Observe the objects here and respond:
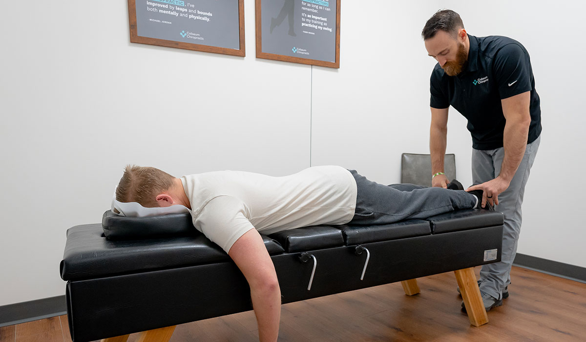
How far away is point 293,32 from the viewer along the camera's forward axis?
261cm

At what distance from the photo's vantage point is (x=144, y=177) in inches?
51.2

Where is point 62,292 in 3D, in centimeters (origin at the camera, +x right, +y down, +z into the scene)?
(-120, 63, 200)

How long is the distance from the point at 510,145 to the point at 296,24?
155 centimetres

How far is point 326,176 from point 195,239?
590 mm

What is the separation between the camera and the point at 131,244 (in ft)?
3.88

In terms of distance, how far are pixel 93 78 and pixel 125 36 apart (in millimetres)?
291

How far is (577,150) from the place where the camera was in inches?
97.5

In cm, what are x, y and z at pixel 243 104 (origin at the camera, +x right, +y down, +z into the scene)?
(-32, -42, 246)

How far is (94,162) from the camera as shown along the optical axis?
204cm

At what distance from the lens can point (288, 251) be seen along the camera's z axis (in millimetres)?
1328

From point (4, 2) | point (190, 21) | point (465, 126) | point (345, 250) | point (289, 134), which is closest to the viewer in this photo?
point (345, 250)

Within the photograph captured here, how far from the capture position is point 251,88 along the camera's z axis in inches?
97.7

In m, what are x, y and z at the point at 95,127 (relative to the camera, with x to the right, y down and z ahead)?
(-1.04, -0.23, 2.04)

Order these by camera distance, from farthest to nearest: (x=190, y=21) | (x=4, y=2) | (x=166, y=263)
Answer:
(x=190, y=21) → (x=4, y=2) → (x=166, y=263)

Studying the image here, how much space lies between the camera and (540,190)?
2.68 m

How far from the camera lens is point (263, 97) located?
2535 millimetres

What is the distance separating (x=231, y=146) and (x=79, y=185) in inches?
34.2

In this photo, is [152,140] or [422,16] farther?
[422,16]

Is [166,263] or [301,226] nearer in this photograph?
[166,263]

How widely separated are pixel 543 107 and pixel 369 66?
1.24 meters

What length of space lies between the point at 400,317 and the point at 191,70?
1.77 m
